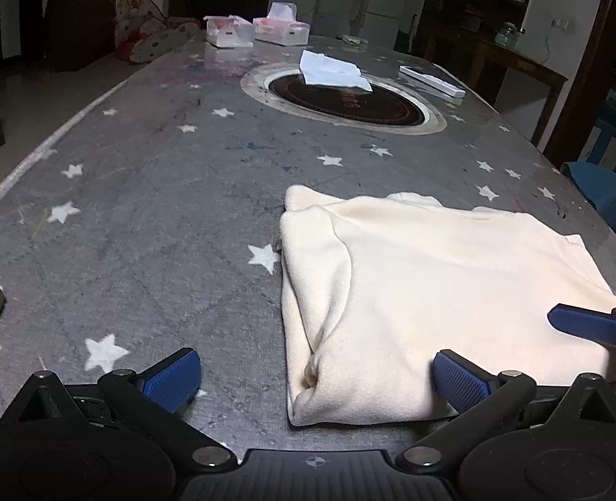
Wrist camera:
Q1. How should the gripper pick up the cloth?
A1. Pinch a folded edge and lift gently.

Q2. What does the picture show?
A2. A gripper with blue pads is next to a folded cream cloth on a grey surface printed with white stars, with tissue boxes and a dark round panel further back.

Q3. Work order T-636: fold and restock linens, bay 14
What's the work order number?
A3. The work order number is T-636.

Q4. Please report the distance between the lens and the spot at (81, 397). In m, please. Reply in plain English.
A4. The camera depth at the spot at (81, 397) is 0.076 m.

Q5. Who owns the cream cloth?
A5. The photo can't tell me who owns it.

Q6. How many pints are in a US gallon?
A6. There are 8 US pints in a US gallon.

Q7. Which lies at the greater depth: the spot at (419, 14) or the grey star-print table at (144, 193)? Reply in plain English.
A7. Of the two, the spot at (419, 14) and the grey star-print table at (144, 193), the farther is the spot at (419, 14).

